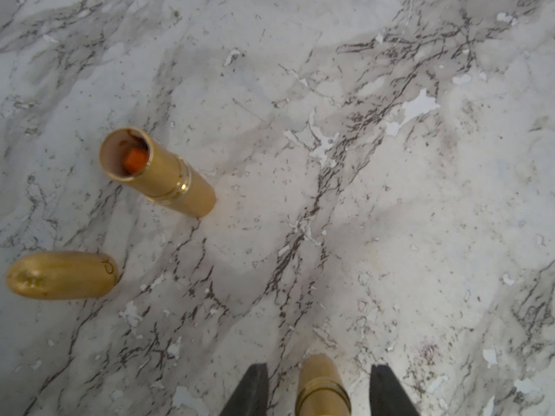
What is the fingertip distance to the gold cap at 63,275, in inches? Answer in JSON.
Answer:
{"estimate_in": 3.9}
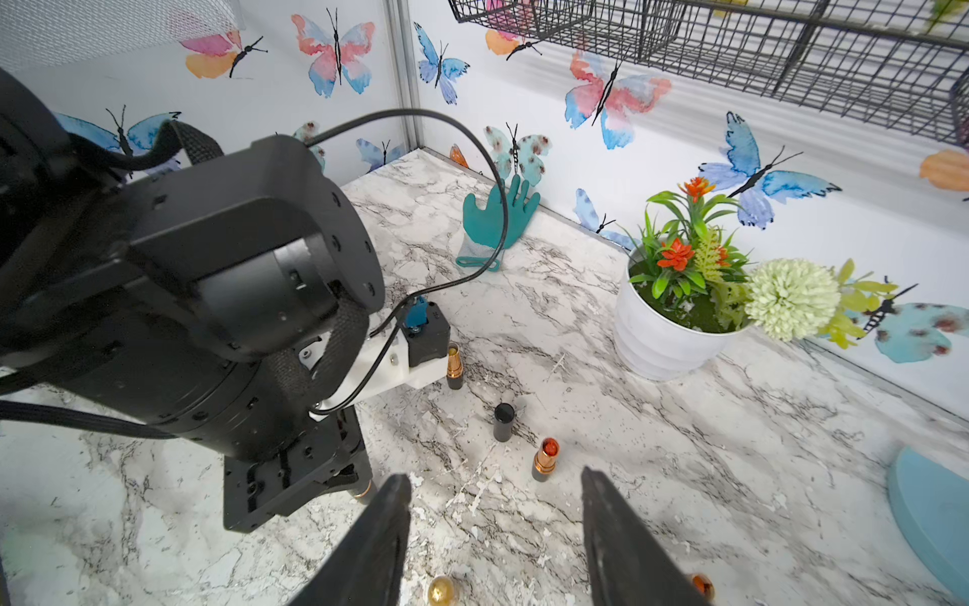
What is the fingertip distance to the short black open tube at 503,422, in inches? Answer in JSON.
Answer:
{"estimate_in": 9.2}
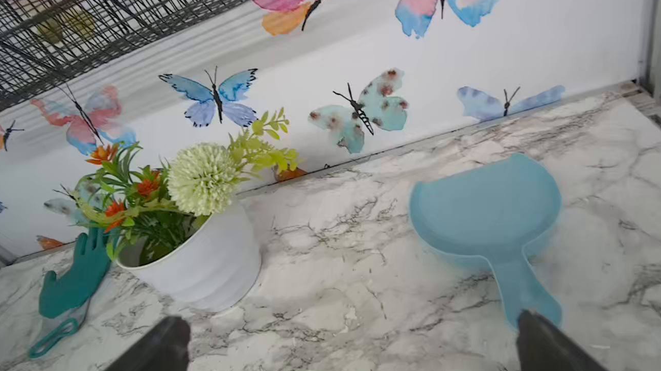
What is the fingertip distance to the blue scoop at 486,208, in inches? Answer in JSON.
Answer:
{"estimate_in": 11.7}
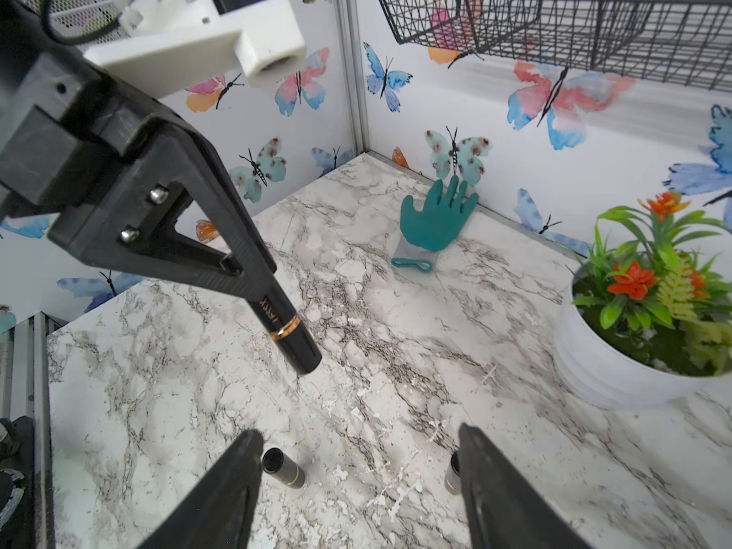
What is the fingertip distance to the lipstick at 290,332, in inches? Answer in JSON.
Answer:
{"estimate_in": 3.2}
